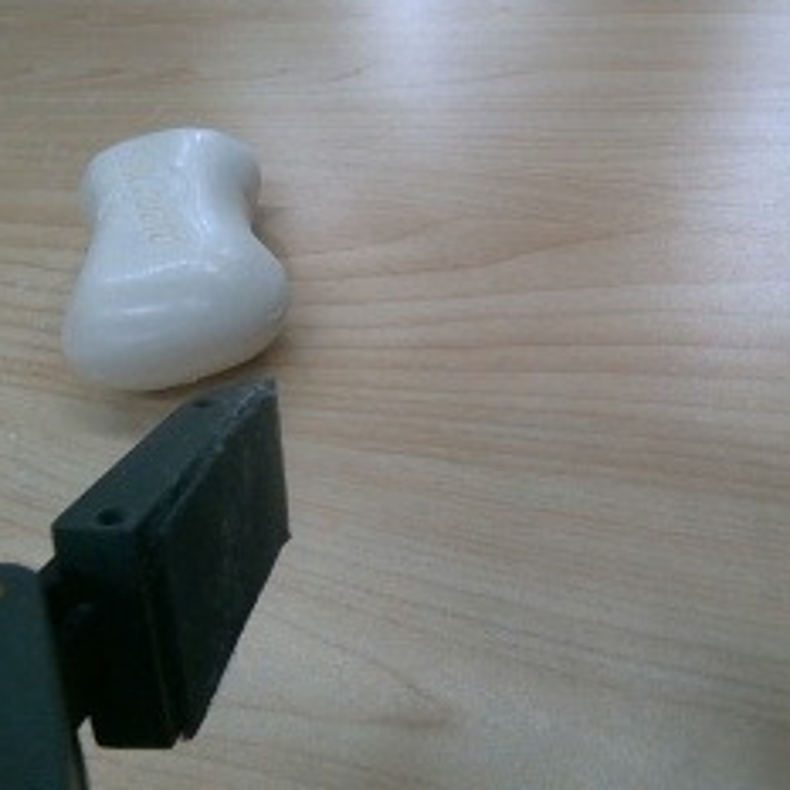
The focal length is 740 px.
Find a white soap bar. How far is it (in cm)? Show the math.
Location: (181, 289)
Edges: (86, 259), (276, 259)
Size in pixels = 276 - 86 = 190 px
Real size ≈ 4.3 cm
Distance = focal length · real size / size in pixels = 740 · 4.3 / 190 = 16.7 cm
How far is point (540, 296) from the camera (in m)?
0.187
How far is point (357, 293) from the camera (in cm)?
19.5
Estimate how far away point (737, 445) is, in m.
0.148
